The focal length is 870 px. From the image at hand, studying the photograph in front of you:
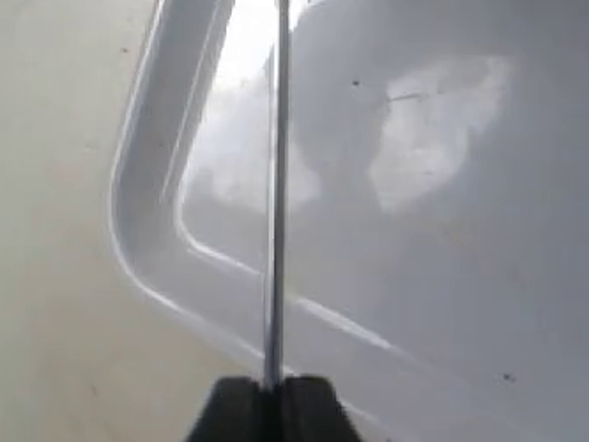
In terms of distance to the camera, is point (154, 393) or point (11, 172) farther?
point (11, 172)

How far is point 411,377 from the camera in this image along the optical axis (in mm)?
191

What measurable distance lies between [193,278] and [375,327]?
56 mm

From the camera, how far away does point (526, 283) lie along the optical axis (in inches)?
7.02

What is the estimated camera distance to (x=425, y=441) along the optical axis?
186mm

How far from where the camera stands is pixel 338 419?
103 mm

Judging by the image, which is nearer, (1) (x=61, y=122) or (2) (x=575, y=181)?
(2) (x=575, y=181)

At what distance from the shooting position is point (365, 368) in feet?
0.648

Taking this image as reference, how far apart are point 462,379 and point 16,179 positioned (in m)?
0.166

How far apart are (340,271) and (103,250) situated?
84 mm

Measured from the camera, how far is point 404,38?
0.653 feet

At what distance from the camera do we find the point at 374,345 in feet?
0.647

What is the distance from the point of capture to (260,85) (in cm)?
22.4

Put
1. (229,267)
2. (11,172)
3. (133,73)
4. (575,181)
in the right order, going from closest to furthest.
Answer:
1. (575,181)
2. (229,267)
3. (133,73)
4. (11,172)

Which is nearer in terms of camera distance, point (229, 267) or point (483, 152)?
point (483, 152)

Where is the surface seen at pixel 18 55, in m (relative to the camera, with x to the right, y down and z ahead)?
(-0.091, -0.055, 0.287)

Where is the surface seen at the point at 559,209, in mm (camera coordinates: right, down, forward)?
(53, -2, 175)

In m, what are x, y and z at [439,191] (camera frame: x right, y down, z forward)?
(0.032, -0.006, 0.191)

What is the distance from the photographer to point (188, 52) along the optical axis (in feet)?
0.780

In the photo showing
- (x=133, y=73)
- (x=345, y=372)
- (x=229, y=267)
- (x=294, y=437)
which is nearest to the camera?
(x=294, y=437)

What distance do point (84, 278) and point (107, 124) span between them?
0.153 feet

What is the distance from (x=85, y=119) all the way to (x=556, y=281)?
153mm
